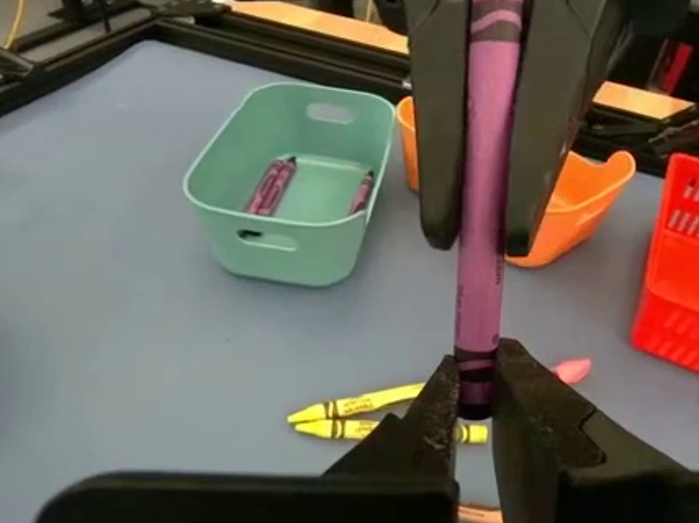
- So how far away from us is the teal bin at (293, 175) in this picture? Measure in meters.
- Approximately 0.408 m.
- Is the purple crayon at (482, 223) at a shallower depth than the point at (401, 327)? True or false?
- True.
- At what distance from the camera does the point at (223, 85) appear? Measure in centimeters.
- Estimated at 51.3 cm.
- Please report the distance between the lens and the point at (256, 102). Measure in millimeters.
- Maybe 383 mm.
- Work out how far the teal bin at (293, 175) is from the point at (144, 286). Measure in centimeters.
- 13.8 cm
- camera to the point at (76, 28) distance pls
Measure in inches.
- 103.5 in from the camera.
